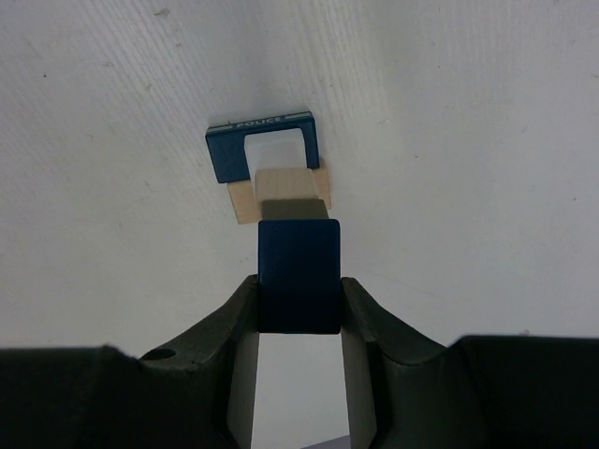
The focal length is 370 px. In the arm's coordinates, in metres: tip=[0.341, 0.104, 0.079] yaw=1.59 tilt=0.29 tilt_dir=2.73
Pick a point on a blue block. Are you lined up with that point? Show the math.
Blue block: pixel (298, 250)
Going straight down, the gripper lands at: (303, 274)
Gap right in the image ≈ -0.004 m
Gap up in the image ≈ 0.018 m
Image right, in the arm's axes = (cos(yaw), sin(yaw)) = (cos(1.59), sin(1.59)) = (-0.019, 1.000)
Image up, in the arm's axes = (-sin(yaw), cos(yaw)) = (-1.000, -0.019)
Move = gap right × image right + gap up × image up = -0.004 × (-0.019, 1.000) + 0.018 × (-1.000, -0.019) = (-0.018, -0.004) m
Target = tip + move = (0.341, 0.104) + (-0.018, -0.004) = (0.323, 0.100) m
Distance to move = √((-0.018)² + (-0.004)²) = 0.018 m
Lined up (within 0.02 m)? 0.018 < 0.02, so yes
